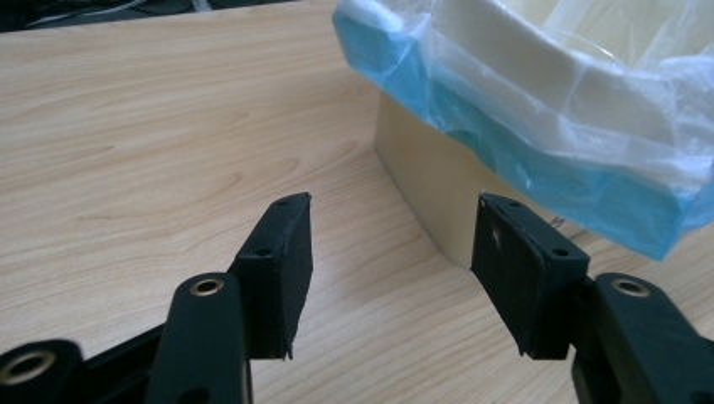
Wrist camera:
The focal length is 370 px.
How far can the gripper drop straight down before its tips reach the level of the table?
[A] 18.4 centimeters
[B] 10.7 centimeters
[B] 10.7 centimeters
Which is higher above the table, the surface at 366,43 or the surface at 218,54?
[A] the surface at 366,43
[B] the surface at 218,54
[A] the surface at 366,43
